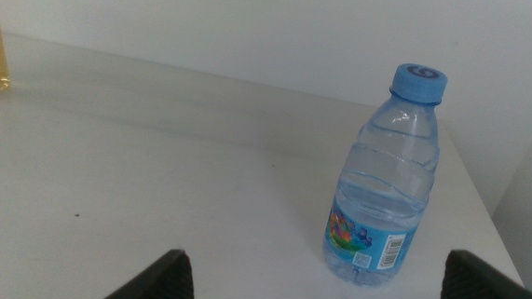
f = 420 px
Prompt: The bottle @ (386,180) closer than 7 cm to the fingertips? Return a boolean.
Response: false

